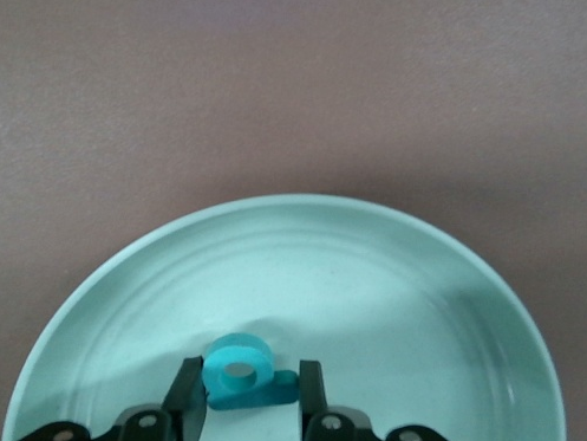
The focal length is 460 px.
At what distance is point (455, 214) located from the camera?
0.184 metres

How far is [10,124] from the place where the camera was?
16.4cm

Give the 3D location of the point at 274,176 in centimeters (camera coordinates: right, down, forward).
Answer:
(-0.7, -1.7, 17.5)

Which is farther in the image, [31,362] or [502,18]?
[502,18]

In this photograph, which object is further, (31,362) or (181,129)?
(181,129)

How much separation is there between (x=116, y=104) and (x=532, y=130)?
16.1 centimetres

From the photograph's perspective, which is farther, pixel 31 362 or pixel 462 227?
pixel 462 227

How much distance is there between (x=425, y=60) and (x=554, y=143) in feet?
0.205

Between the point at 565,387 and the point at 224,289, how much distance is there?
15.1cm

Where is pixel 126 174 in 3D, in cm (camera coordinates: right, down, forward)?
(-6.3, -1.7, 17.0)

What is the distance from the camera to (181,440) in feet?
0.405

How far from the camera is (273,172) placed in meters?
0.175

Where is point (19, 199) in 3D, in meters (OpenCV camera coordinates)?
(-0.102, -0.008, 0.167)

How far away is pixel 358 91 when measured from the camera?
0.574 ft

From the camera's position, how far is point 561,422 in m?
0.166

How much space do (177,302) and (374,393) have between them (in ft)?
0.282

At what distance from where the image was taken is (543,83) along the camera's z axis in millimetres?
181

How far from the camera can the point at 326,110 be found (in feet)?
0.573

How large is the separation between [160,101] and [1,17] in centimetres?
6.3

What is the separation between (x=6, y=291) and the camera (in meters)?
0.171

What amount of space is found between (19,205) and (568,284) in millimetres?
221
